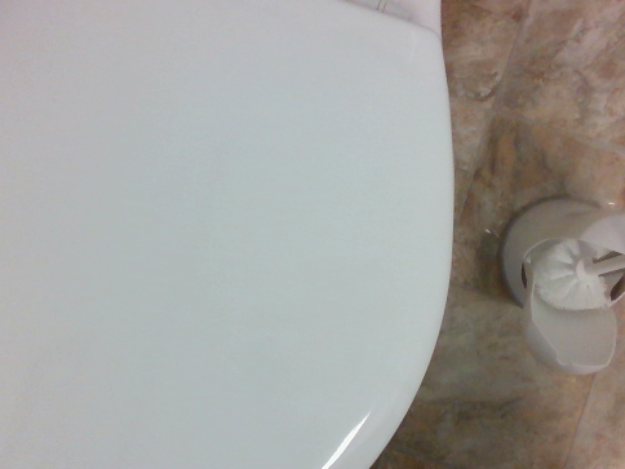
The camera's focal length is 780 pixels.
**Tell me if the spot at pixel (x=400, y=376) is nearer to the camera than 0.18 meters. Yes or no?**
no

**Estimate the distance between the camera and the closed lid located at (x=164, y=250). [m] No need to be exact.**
0.41

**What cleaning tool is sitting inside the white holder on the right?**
Brush

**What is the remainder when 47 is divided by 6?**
The remainder is 5

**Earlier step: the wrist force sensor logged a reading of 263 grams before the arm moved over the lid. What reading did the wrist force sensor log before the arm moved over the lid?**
The wrist force sensor logged 263 grams.

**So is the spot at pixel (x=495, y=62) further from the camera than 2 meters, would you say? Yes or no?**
no

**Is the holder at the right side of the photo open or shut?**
The holder is open, with its white contents showing.

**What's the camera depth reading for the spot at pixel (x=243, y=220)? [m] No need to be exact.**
0.42

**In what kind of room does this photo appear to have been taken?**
Bathroom

